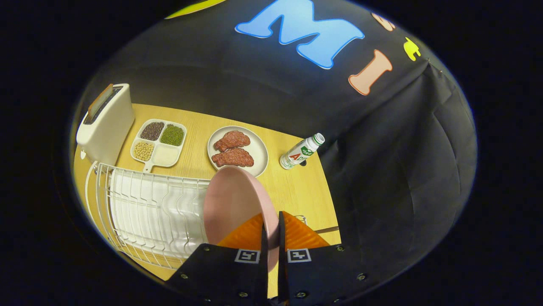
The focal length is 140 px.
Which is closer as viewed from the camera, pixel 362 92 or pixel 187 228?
pixel 187 228

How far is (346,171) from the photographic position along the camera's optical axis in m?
0.806

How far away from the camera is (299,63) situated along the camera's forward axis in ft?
1.088

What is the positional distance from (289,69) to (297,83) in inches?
2.74

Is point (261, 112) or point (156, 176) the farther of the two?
point (261, 112)

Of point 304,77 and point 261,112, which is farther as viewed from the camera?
point 261,112

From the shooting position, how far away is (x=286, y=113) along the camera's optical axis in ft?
1.782

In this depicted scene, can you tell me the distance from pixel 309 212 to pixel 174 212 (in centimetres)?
42.6

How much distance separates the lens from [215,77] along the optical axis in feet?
1.080

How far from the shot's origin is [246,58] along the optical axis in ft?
0.967

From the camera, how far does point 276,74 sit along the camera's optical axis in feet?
1.204

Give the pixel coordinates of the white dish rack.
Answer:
[148,212]

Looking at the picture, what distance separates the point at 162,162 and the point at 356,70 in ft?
2.370

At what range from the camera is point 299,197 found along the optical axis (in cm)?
47.2

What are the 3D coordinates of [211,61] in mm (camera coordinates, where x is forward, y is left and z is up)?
(273, 185, 321)

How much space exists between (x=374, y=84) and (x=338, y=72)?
0.226 metres

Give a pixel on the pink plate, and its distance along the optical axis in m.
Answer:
(231,204), 0.201 m

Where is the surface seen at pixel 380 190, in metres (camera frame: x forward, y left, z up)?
(0.609, -0.602, -0.207)

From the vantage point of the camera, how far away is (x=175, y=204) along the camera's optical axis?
0.244m
